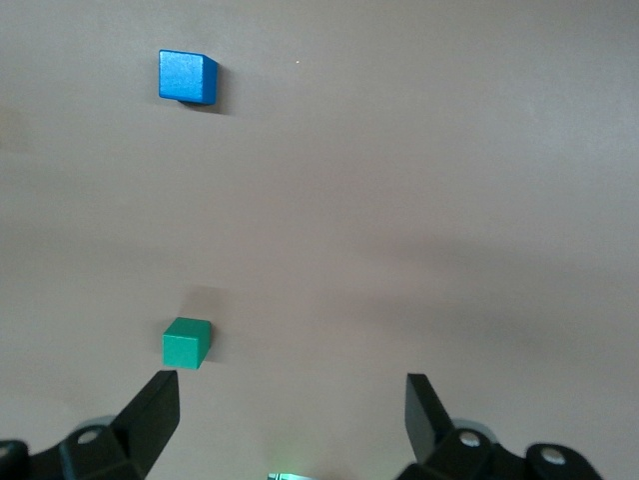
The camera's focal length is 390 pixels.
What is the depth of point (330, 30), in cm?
44.3
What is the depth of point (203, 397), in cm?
58.9
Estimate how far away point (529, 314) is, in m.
0.534
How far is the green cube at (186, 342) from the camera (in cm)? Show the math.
Physical size: about 6.5 cm
Edges: (183, 367), (189, 319)
Size in pixels = sqrt((189 - 183)^2 + (367 - 319)^2) = 48 px
Distance = focal length * physical size / size in pixels = 390 * 6.5 / 48 = 52.8 cm
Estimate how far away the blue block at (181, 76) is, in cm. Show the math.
Physical size: about 6.1 cm
Edges: (159, 74), (216, 80)
Size in pixels = sqrt((216 - 159)^2 + (80 - 74)^2) = 57 px
Distance = focal length * physical size / size in pixels = 390 * 6.1 / 57 = 41.7 cm
